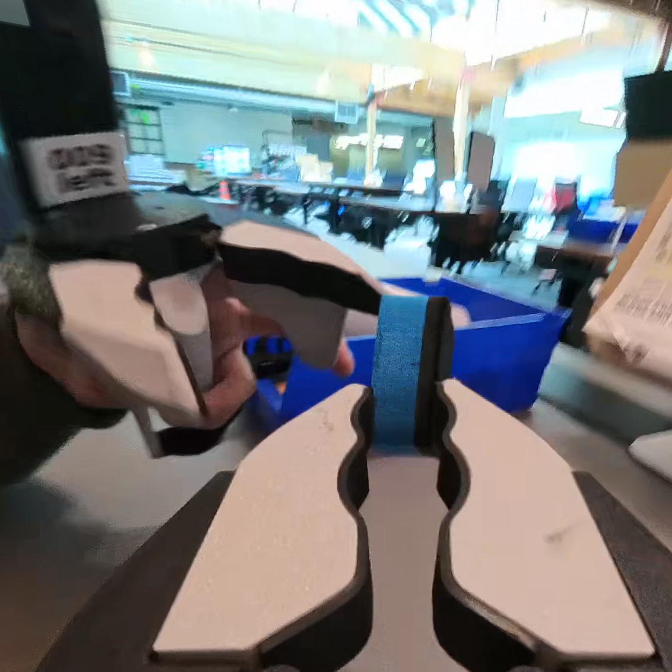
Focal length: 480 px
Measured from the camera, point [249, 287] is 23.1 centimeters away.
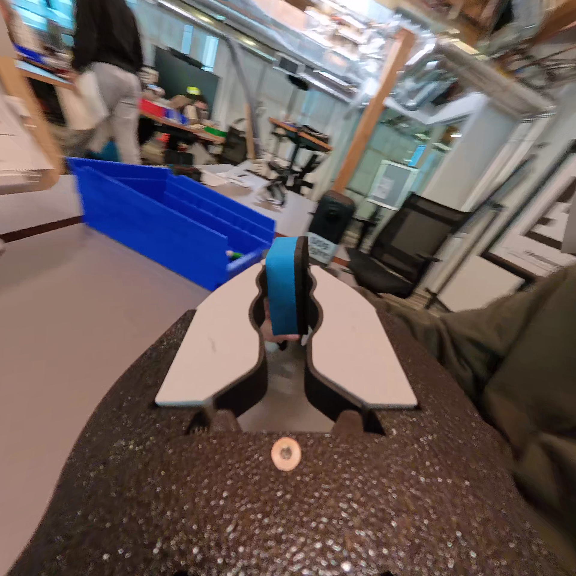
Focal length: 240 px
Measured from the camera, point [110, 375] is 22.4 centimeters away.
